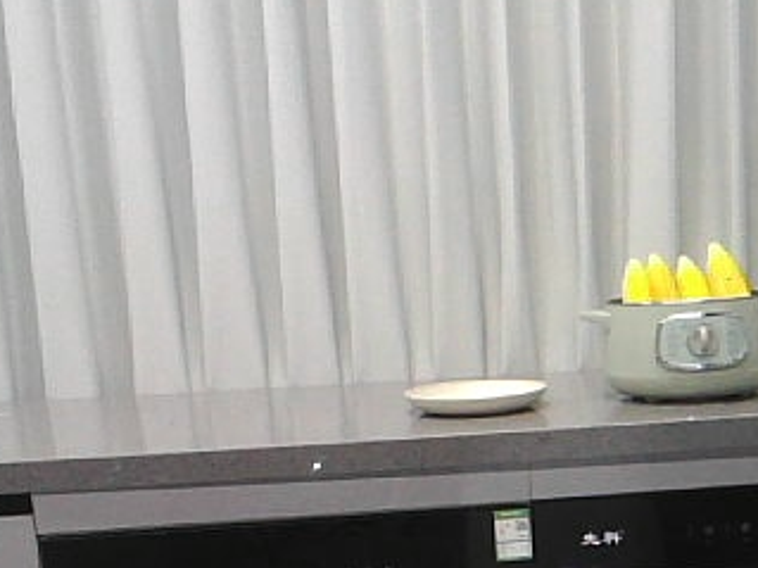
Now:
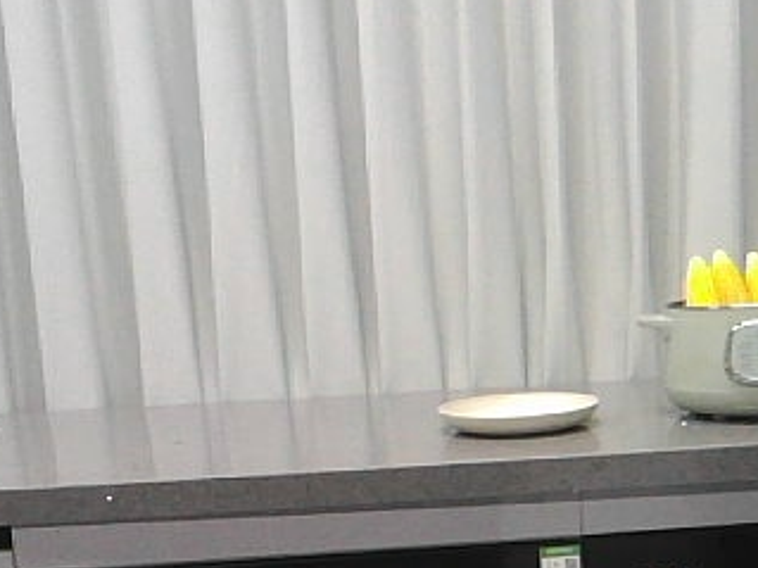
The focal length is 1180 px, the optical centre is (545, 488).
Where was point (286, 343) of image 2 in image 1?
[265, 336]
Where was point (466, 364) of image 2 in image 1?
[430, 355]
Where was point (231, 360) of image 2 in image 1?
[216, 352]
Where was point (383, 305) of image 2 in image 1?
[355, 302]
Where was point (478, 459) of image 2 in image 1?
[441, 434]
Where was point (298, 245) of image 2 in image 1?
[276, 248]
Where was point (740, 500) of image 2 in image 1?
[667, 469]
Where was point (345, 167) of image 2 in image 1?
[320, 177]
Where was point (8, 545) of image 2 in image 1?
[29, 510]
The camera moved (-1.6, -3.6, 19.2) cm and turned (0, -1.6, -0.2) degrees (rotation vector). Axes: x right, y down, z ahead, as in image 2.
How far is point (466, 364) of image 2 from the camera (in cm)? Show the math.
In image 1: (430, 355)
Lens distortion: small
Corrected for the turn = (430, 355) rotated by (0, 1.6, 0.2) degrees = (464, 355)
Disparity in y = 355 - 364 = -9 px, too small to triangulate
Depth by eye ≈ 181.9 cm
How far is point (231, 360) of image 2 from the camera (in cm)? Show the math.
In image 1: (216, 352)
Lens distortion: small
Corrected for the turn = (216, 352) rotated by (0, 1.6, 0.2) degrees = (252, 352)
Disparity in x = 252 - 231 = 21 px
Pixels from centre = 252 - 545 = -293 px
Depth = (focal length * move right - pixels from centre * move ahead) / disparity = (1180 * (-1.6) - (-293) * 19.2) / 21 = (-1888 - (-5625.6)) / 21 = 3737.6 / 21 = 178.0 cm
